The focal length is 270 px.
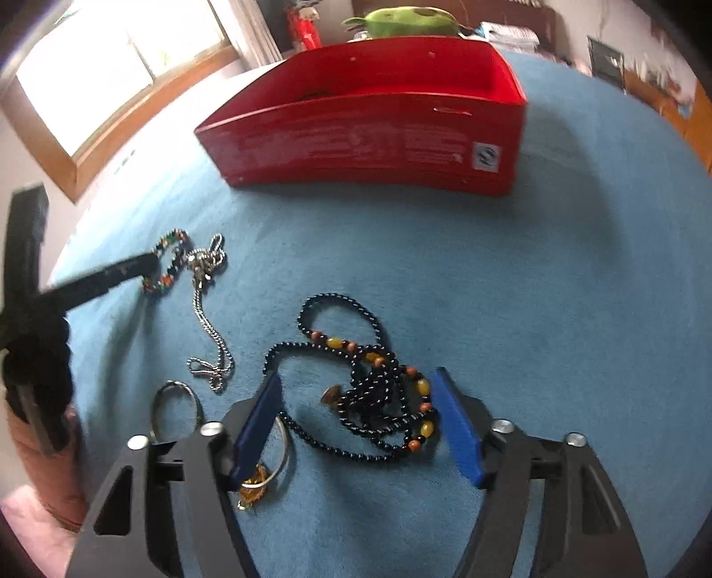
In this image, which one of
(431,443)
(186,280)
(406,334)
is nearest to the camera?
(431,443)

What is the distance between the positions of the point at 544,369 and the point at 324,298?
118mm

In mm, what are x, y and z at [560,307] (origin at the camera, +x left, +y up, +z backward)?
(-107, -2, -113)

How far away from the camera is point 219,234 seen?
0.19m

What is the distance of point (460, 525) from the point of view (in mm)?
83

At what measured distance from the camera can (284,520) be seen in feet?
0.32

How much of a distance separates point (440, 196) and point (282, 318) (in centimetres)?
12.3

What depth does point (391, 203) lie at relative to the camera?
16.5cm

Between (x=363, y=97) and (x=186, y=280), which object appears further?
(x=186, y=280)

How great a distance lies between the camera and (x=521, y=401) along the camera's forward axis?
0.332 ft

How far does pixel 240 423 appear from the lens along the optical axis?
0.246 ft

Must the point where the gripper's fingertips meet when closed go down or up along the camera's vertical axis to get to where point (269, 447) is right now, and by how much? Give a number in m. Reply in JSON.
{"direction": "down", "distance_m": 0.035}

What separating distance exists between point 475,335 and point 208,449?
116 millimetres

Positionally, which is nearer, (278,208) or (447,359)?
(447,359)

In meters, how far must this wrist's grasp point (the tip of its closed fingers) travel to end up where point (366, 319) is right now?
0.03

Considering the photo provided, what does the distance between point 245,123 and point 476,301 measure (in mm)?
187

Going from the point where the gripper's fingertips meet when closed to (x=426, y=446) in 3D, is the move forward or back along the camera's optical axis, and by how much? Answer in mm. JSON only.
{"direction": "back", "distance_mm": 25}

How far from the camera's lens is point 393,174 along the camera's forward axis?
6.52 inches

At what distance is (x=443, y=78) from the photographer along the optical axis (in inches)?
9.34

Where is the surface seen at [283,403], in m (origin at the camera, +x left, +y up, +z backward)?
(0.035, -0.050, -0.126)

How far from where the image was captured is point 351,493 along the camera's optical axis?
101mm

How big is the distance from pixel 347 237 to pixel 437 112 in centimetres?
9.1

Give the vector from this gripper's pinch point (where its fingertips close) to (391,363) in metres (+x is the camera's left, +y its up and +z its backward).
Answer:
(-0.015, 0.009, 0.010)

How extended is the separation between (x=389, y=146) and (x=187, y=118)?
636mm

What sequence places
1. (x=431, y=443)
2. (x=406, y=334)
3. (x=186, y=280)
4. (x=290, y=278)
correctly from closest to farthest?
(x=431, y=443) → (x=406, y=334) → (x=290, y=278) → (x=186, y=280)

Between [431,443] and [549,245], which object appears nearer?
[431,443]

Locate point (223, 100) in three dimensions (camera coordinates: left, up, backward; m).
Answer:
(0.290, 0.448, -0.428)
